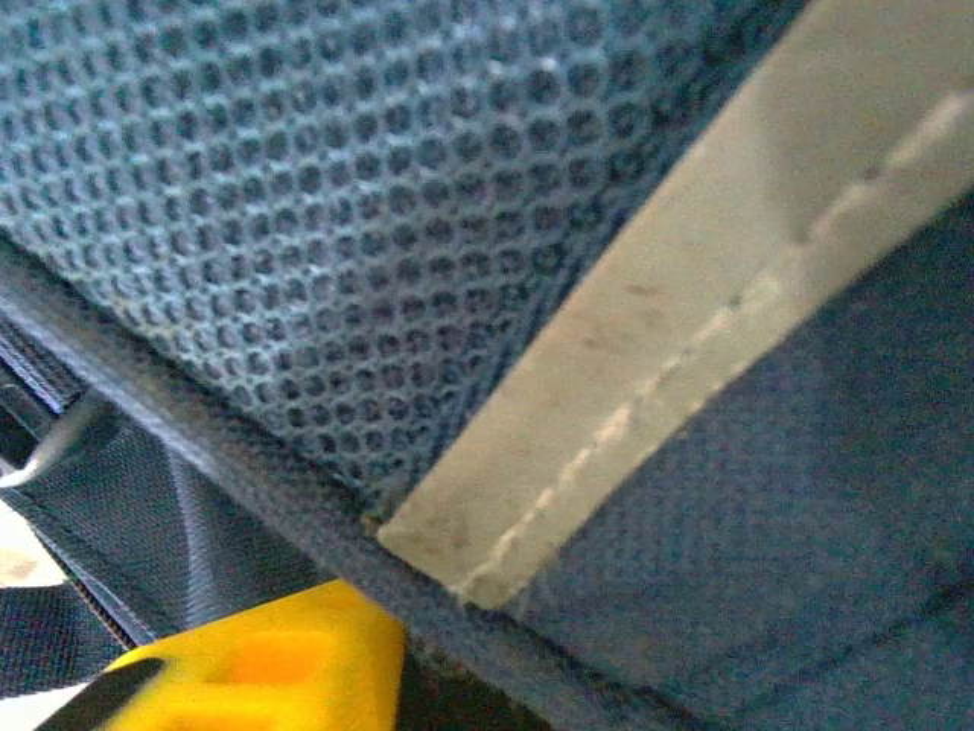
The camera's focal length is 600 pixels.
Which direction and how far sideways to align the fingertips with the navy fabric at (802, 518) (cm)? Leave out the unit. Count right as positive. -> +2.9
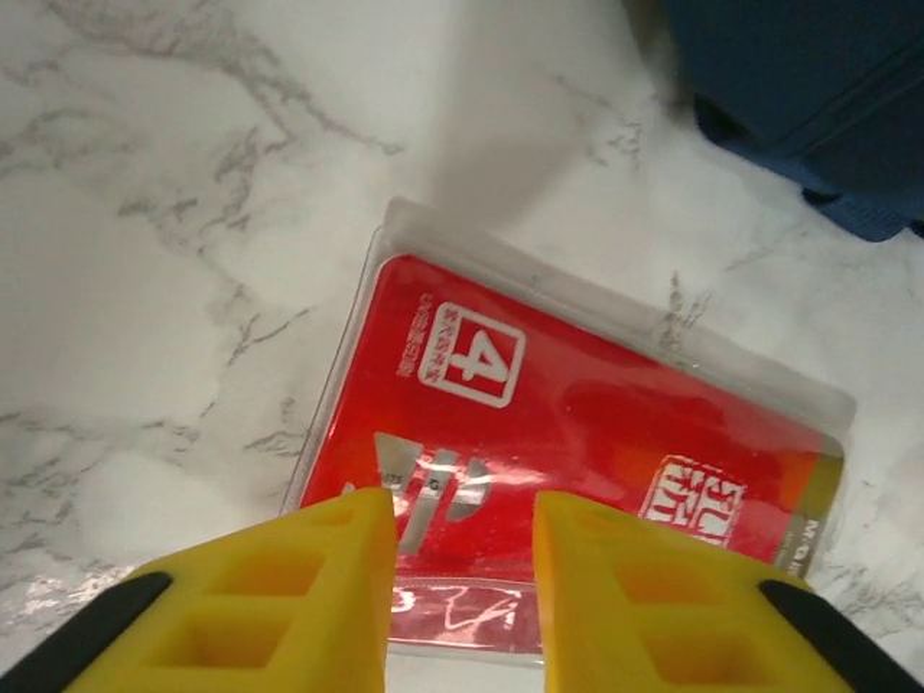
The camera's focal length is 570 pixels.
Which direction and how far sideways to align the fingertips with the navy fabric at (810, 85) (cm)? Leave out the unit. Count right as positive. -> +6.5
